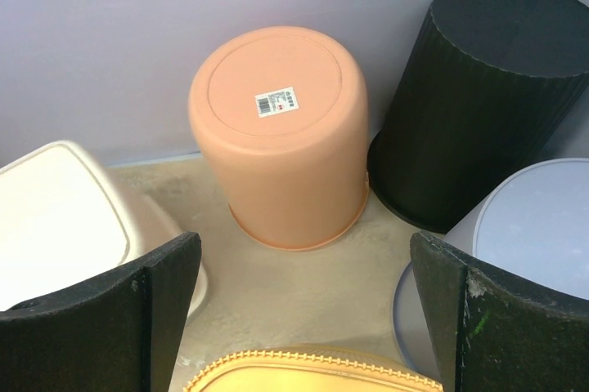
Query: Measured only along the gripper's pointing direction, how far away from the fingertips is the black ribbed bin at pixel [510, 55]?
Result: 24.2 centimeters
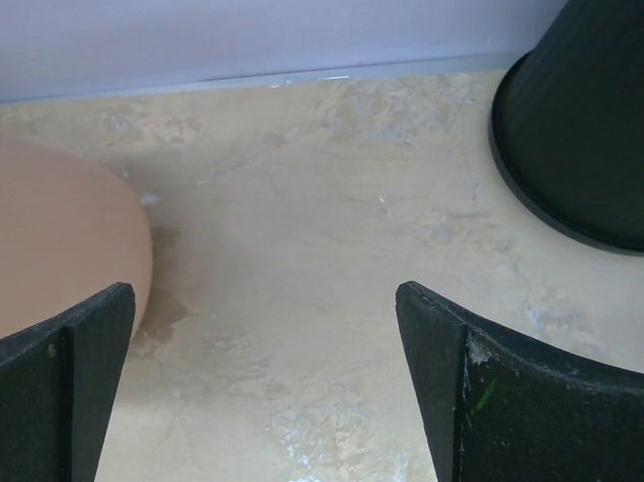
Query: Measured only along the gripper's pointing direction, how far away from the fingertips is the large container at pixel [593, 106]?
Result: 18.4 centimeters
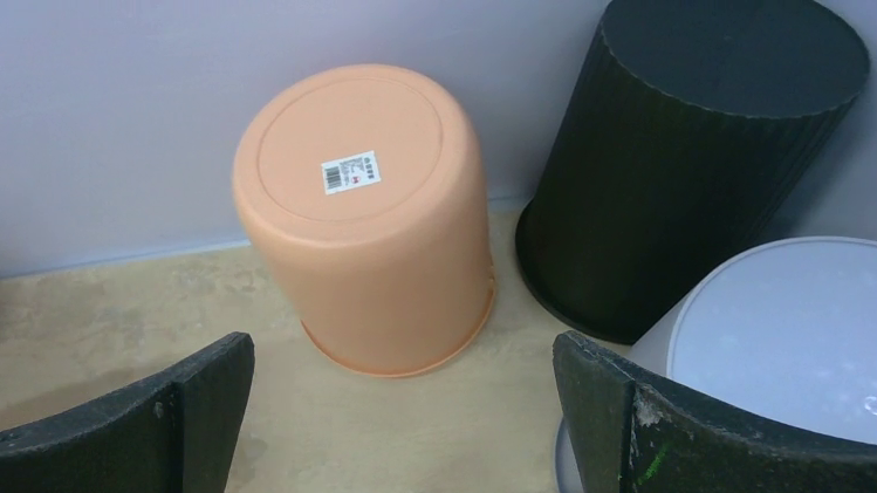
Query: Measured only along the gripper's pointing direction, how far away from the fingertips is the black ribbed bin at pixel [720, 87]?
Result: 23.3 centimeters
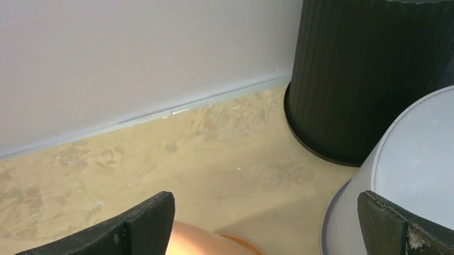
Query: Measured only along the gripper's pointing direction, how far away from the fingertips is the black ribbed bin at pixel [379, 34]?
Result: 21.0 centimeters
